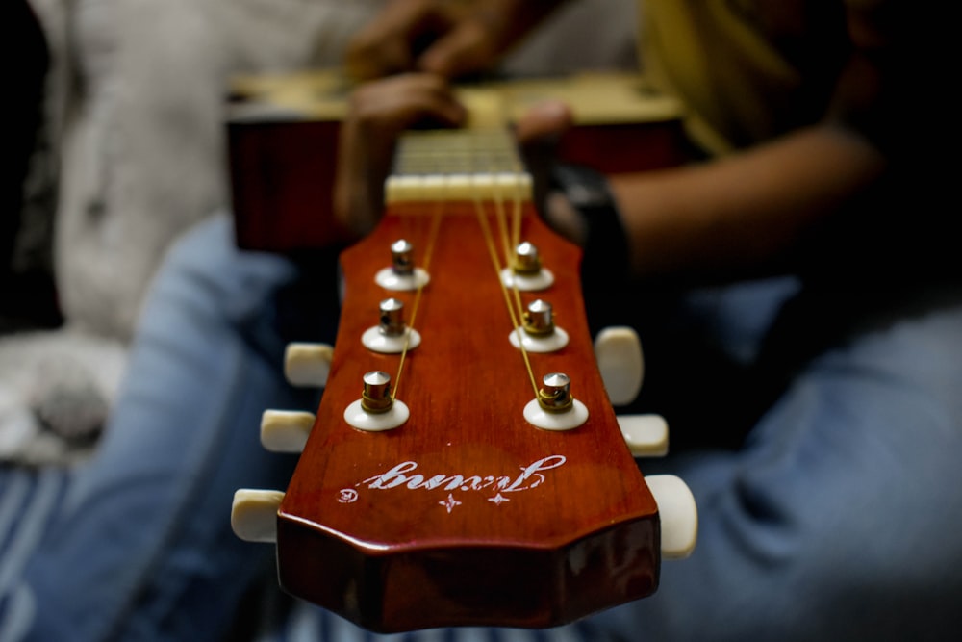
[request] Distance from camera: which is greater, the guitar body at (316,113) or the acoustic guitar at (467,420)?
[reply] The guitar body
